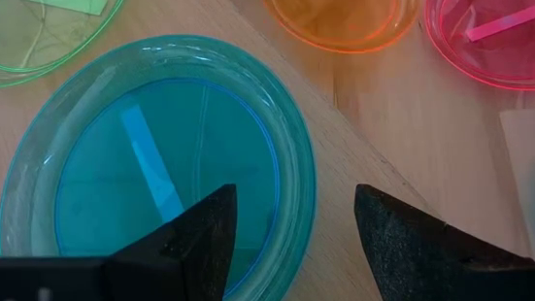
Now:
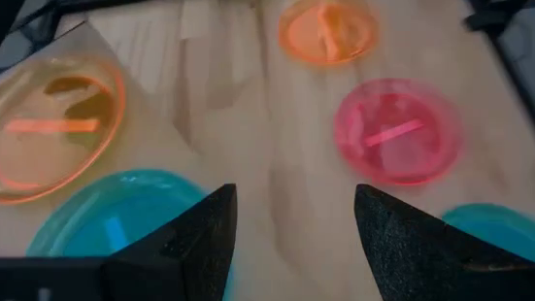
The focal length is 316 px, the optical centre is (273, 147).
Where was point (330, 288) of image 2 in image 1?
hidden
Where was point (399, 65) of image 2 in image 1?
out of view
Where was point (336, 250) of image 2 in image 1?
[421, 171]
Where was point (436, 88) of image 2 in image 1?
out of view
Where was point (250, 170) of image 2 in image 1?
[307, 69]
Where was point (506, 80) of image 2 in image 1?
out of view
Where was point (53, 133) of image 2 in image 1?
out of view
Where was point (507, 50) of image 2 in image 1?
out of view
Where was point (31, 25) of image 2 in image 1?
out of view
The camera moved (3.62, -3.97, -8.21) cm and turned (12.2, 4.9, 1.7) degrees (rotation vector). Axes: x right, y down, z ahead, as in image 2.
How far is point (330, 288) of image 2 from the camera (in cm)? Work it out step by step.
Same point in image 1: hidden, so can't triangulate
Estimated depth ≈ 33.7 cm
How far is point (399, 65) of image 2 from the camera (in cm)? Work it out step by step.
Same point in image 1: out of view, so can't triangulate
Estimated depth ≈ 46.1 cm
